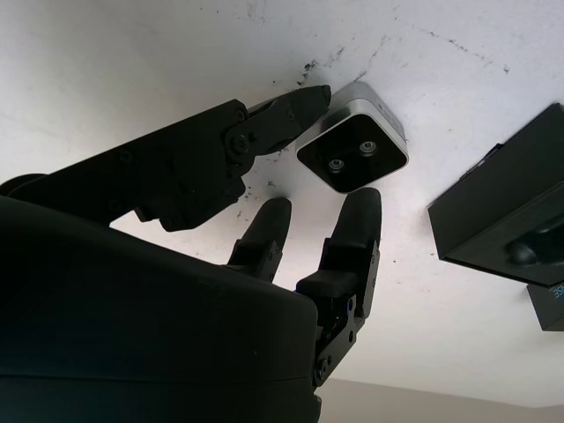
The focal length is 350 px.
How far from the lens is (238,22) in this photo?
0.138 meters

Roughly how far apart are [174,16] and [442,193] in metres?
0.173

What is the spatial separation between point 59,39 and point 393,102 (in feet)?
0.496

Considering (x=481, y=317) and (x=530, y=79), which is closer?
(x=530, y=79)

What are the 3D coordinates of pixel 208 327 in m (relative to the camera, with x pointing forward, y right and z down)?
(0.066, -0.015, 0.022)

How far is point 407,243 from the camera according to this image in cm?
26.4

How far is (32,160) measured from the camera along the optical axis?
214 mm

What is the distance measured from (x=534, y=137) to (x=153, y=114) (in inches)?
7.31

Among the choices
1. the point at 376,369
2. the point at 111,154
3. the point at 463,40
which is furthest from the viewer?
the point at 376,369

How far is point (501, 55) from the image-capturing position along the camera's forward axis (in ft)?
0.462

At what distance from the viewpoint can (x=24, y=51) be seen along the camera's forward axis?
0.155 metres

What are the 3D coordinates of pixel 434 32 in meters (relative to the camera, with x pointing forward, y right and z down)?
(0.136, 0.057, -0.071)

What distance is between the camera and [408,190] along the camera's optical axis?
8.39 inches

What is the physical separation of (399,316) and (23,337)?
40.0 cm

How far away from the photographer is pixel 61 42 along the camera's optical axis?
15.0 centimetres

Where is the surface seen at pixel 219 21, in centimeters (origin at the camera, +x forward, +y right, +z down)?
(13.8, -2.8, -7.7)

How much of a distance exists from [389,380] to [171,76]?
700mm

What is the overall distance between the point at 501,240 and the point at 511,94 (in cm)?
7.4

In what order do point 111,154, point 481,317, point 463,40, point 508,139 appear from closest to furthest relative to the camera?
point 111,154, point 463,40, point 508,139, point 481,317

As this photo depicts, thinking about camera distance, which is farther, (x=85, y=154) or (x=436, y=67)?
(x=85, y=154)

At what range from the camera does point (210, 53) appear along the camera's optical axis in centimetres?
14.9

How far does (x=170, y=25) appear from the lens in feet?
0.462

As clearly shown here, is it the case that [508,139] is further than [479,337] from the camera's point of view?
No
